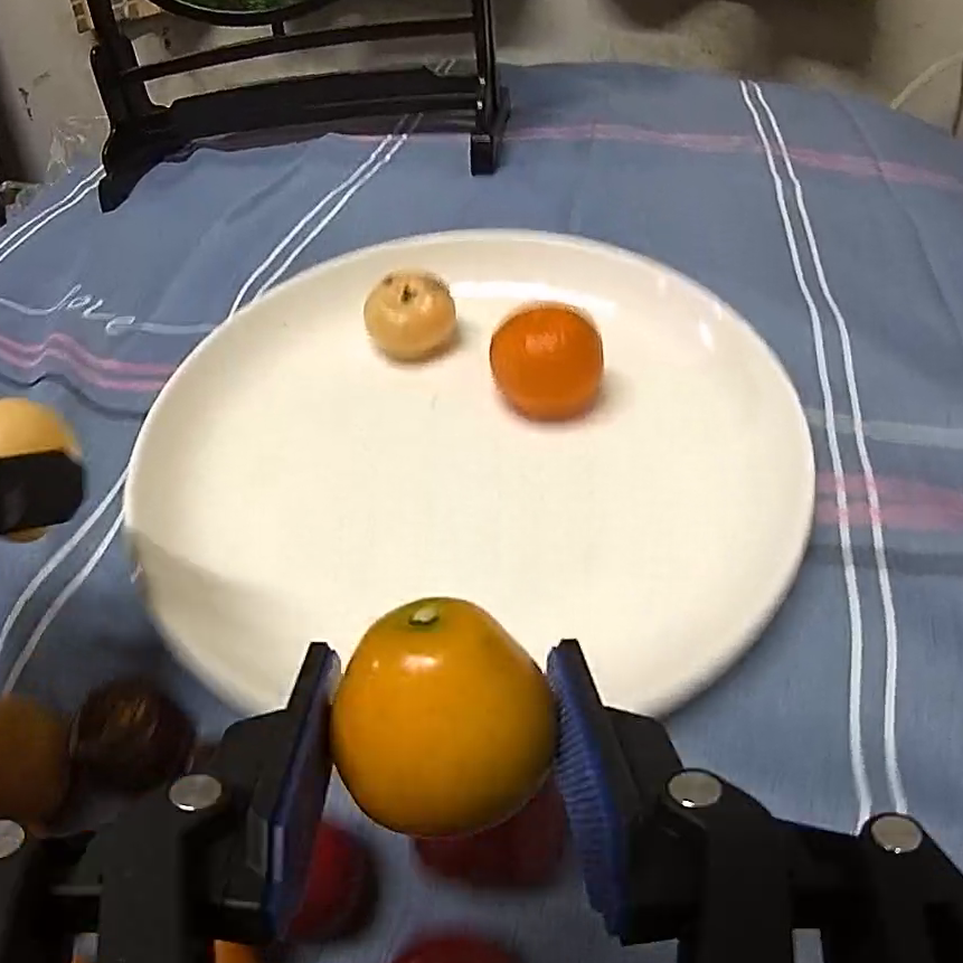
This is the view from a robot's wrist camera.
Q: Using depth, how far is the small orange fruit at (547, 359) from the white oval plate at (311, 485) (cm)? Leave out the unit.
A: 10.4
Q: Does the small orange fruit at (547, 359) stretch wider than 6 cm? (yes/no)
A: no
